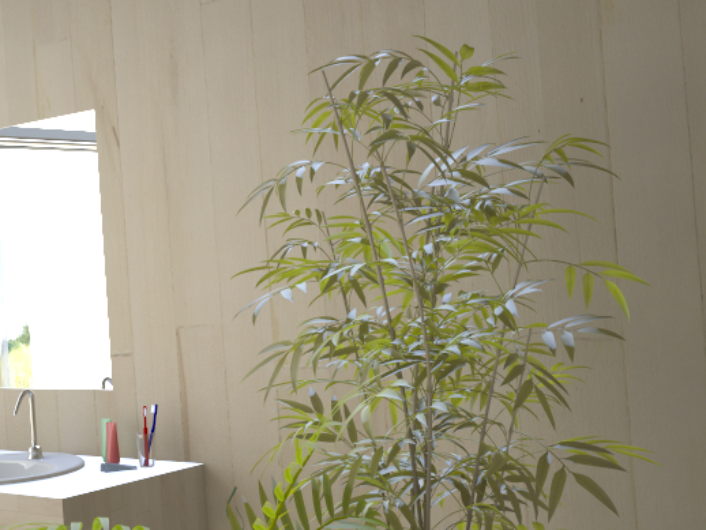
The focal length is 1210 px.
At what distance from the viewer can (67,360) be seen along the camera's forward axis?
12.4 feet

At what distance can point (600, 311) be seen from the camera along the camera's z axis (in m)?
2.73

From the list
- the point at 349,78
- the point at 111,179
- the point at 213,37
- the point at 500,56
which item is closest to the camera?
the point at 500,56

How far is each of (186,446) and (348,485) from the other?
1.41 m

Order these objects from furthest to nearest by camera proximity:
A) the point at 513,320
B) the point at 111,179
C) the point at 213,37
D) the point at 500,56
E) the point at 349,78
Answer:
the point at 111,179
the point at 213,37
the point at 349,78
the point at 500,56
the point at 513,320

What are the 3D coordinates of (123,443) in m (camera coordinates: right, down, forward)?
(-0.70, 0.54, 3.64)

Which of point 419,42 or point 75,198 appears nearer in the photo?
point 419,42

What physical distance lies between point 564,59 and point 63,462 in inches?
73.8

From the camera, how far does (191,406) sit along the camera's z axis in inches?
137

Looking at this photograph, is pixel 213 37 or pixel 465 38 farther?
pixel 213 37

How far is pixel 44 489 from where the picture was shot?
3.16 metres

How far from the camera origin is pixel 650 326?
2669 mm

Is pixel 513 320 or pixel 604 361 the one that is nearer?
pixel 513 320

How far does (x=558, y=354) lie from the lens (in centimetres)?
280

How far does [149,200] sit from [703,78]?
5.43ft

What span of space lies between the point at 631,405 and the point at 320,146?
1.04m

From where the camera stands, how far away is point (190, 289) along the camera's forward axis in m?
3.45

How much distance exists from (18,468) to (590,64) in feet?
6.89

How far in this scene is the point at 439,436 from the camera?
2.32m

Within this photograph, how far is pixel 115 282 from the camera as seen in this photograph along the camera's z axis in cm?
363

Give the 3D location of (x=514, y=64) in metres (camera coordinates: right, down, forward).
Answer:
(0.37, -0.47, 2.83)

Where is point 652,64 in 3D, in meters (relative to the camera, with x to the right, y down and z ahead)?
(0.64, -0.43, 2.64)

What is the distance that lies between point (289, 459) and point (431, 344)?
45.2 inches
